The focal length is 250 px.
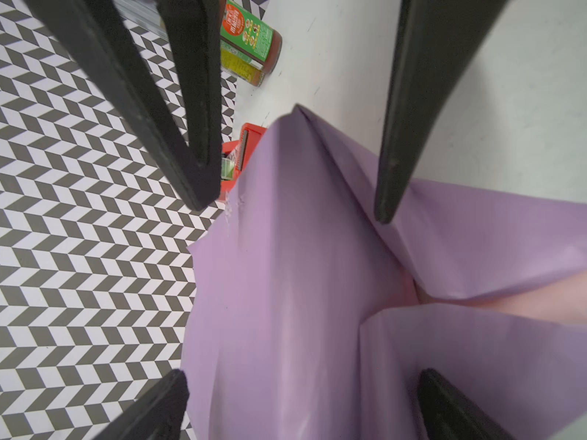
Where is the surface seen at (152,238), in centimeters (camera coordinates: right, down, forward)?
(-26.6, 3.5, 45.8)

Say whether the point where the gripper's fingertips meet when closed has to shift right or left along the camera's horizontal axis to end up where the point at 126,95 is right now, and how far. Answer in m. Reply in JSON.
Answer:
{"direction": "left", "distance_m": 0.039}

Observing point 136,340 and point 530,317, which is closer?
point 530,317

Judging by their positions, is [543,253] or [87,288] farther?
[87,288]

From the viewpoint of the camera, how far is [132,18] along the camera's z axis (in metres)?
0.557

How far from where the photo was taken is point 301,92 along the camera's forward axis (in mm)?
281

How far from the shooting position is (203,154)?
96 millimetres

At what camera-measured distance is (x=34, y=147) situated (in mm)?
407

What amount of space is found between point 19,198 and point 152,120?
497 mm

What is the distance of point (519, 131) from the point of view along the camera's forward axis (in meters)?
0.103

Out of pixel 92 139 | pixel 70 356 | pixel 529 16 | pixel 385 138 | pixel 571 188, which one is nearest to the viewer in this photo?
pixel 385 138

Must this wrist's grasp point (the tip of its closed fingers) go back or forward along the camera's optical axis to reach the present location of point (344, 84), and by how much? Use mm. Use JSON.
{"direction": "forward", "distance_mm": 121}

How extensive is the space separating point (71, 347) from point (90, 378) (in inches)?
2.08

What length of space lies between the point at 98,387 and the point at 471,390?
484 millimetres

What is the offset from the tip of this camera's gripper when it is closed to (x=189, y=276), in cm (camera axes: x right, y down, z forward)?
(-19.9, 5.0, 37.8)

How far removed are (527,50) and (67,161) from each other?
23.12 inches

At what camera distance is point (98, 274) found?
40.0 centimetres

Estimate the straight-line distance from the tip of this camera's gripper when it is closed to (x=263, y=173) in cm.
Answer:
7.2

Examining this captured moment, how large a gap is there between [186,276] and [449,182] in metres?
0.462

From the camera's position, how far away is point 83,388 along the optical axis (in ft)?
1.136

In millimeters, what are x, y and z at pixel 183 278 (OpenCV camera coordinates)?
(-211, 108, 463)

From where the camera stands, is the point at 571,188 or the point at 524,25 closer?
the point at 571,188

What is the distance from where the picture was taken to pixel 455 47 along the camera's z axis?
2.03 inches

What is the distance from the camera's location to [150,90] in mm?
64

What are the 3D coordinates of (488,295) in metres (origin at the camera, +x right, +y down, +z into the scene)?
(0.077, 0.028, 0.097)

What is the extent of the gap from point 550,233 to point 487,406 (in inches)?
2.38

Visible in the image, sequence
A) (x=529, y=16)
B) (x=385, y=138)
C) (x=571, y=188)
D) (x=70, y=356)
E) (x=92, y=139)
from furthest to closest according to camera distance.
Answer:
(x=92, y=139)
(x=70, y=356)
(x=529, y=16)
(x=571, y=188)
(x=385, y=138)
